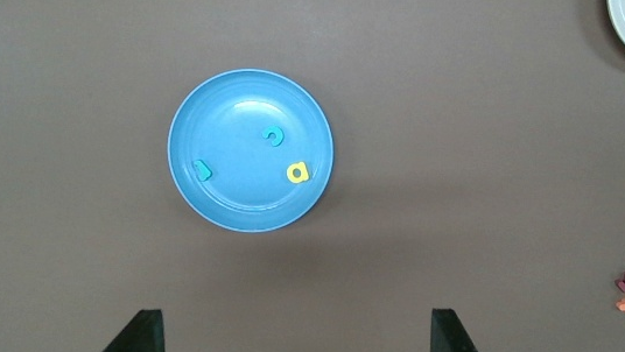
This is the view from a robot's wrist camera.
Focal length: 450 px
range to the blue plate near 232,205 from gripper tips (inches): 16.4
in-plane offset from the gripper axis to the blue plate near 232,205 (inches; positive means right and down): [-4.3, 1.8]
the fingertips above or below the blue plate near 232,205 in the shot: below
